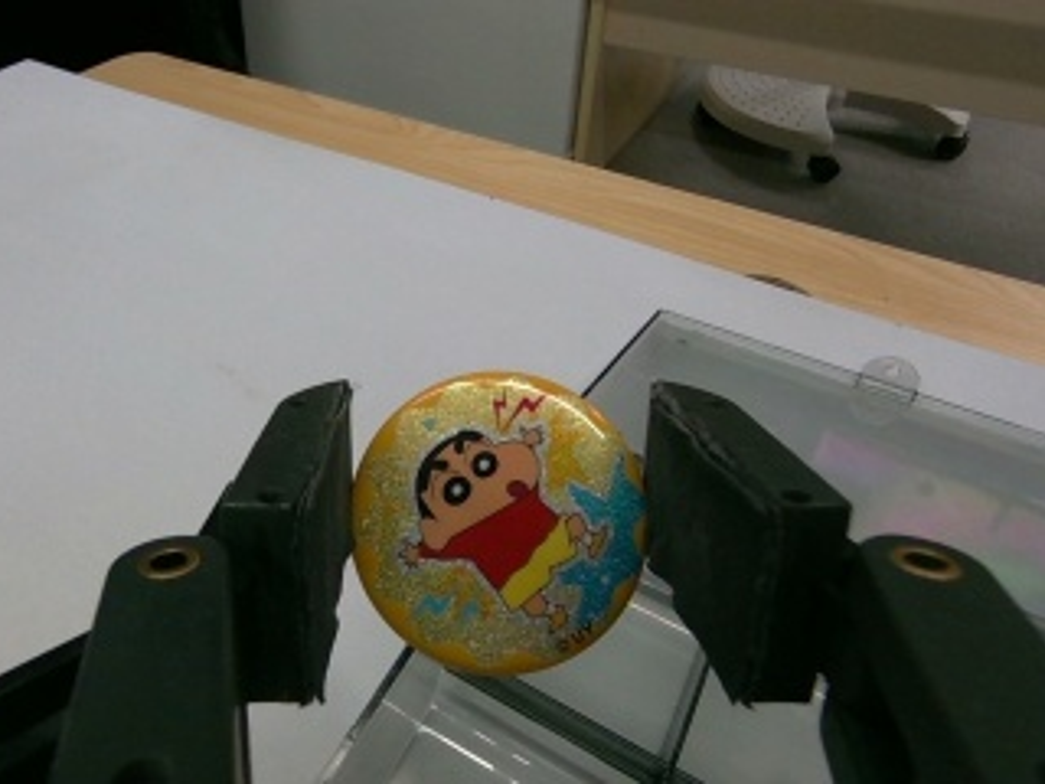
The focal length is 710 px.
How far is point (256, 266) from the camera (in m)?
0.338
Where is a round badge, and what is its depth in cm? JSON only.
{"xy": [498, 527], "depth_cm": 9.0}
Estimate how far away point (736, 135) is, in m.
1.720
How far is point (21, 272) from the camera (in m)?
0.338
